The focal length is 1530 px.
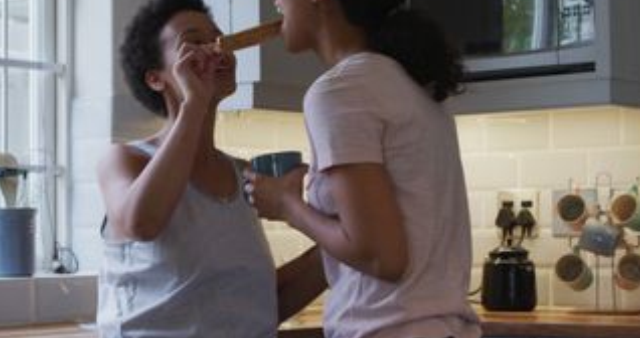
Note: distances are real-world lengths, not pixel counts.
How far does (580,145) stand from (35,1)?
1.53 meters

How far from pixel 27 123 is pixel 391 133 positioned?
6.70 ft

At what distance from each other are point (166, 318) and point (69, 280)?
1122 millimetres

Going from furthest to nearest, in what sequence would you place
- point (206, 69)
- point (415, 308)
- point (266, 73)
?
point (266, 73) → point (206, 69) → point (415, 308)

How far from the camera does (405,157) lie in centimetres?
214

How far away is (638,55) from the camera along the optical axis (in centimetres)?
384

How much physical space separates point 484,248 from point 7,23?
4.87ft

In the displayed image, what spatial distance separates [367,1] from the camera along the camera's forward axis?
7.48 ft

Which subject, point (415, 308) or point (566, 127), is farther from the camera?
point (566, 127)

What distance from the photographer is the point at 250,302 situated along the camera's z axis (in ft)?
8.87

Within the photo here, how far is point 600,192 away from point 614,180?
5cm

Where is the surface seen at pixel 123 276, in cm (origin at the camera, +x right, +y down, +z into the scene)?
(-35, 19, 269)

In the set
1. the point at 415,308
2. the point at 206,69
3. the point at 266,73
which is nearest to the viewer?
the point at 415,308

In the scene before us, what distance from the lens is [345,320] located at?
218 cm

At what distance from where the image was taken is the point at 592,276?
13.5ft

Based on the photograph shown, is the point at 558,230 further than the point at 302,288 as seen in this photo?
Yes

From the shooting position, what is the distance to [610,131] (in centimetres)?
415

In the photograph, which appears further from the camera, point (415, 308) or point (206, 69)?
point (206, 69)

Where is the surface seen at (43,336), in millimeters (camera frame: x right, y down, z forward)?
(-565, 343, 3097)

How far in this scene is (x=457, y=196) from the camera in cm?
221

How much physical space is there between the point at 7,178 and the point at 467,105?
123 centimetres

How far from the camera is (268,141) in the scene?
4186 millimetres

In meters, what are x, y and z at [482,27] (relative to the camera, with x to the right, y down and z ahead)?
(0.42, -0.37, 4.01)
